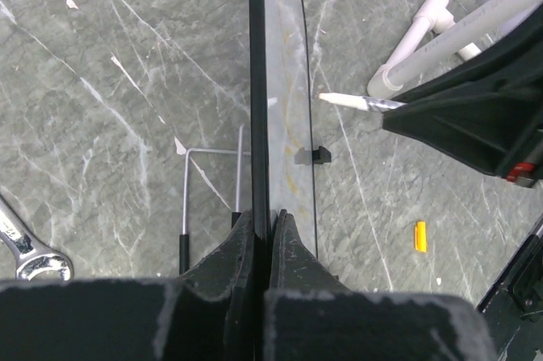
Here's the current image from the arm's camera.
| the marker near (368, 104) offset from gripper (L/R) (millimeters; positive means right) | +63 |
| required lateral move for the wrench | left |
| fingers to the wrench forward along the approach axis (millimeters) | 61 |
